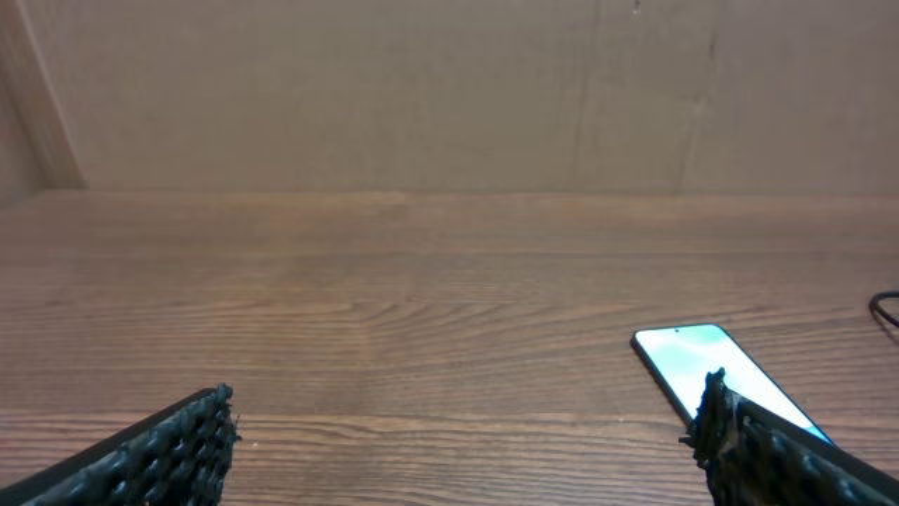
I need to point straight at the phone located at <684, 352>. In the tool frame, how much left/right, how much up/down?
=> right by 175 millimeters / down by 142 millimeters
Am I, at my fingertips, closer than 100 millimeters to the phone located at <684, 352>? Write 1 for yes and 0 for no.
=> 0
